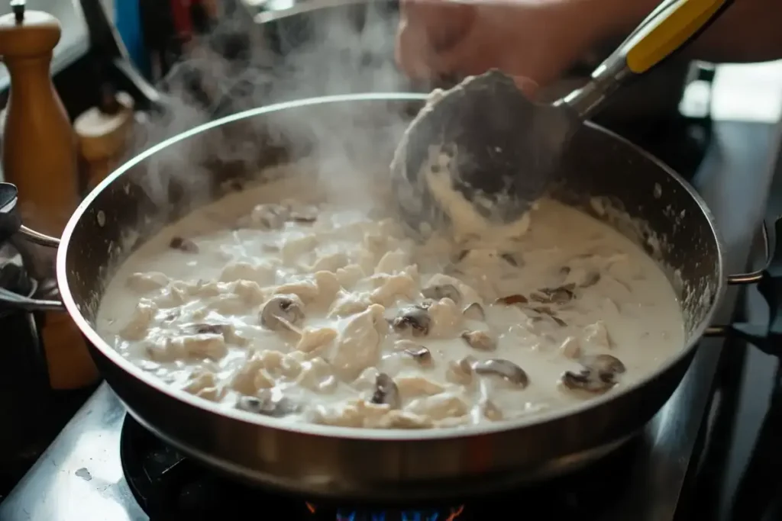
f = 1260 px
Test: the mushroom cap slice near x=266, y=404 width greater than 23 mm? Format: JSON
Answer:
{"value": false}
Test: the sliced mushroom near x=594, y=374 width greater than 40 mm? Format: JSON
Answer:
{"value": false}
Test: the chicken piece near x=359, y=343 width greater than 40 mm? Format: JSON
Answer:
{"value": false}
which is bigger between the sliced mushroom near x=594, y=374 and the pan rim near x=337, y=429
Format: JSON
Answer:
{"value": "pan rim"}
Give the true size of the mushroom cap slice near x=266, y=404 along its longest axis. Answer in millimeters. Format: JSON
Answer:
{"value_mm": 29}
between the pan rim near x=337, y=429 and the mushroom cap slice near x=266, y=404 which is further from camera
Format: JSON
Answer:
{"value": "mushroom cap slice"}
